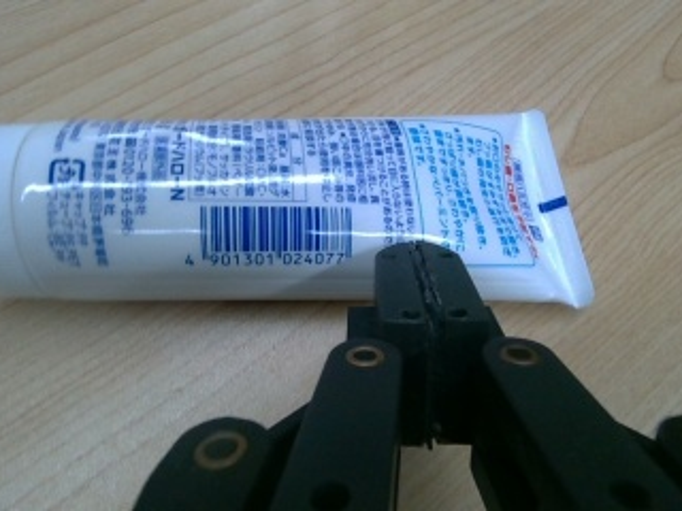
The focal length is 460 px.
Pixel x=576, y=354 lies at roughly 12.0 cm from the camera.
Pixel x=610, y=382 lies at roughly 11.7 cm from the camera.
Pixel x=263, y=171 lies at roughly 10.9 cm from the camera.
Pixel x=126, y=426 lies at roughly 11.1 cm from the camera.
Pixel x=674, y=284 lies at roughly 12.7 cm from the camera.
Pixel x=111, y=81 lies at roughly 14.7 cm from the camera.
